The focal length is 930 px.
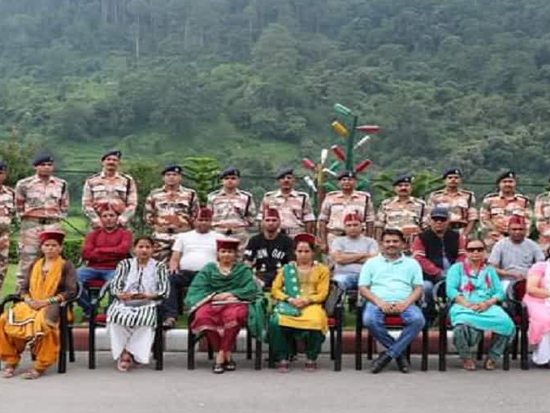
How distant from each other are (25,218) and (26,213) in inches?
2.1

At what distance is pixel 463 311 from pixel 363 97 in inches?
1874

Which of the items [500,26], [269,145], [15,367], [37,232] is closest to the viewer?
[15,367]

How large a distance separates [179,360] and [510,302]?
8.70ft

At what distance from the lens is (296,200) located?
919cm

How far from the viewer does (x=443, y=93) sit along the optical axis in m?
52.8

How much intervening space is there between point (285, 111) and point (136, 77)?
1119 centimetres

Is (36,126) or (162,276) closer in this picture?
(162,276)

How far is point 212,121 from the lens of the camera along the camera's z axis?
5464 centimetres

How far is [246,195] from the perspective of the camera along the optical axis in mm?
9198

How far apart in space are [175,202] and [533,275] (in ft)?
11.8

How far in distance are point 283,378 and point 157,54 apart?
219 feet

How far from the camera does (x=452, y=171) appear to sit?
358 inches

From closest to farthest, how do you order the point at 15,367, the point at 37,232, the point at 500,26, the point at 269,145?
the point at 15,367 → the point at 37,232 → the point at 269,145 → the point at 500,26

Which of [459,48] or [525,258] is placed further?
[459,48]

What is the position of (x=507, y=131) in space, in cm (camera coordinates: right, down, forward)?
(1167, -379, 4598)

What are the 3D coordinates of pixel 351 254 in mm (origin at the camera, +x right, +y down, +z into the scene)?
(670, 425, 8133)

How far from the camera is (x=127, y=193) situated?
9178 millimetres

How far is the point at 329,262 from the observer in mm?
8400

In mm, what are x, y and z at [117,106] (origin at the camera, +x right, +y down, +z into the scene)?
(-9161, -5812, 55404)

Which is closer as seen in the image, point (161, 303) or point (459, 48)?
point (161, 303)

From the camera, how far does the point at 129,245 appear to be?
826cm

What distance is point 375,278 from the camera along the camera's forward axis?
7274 mm
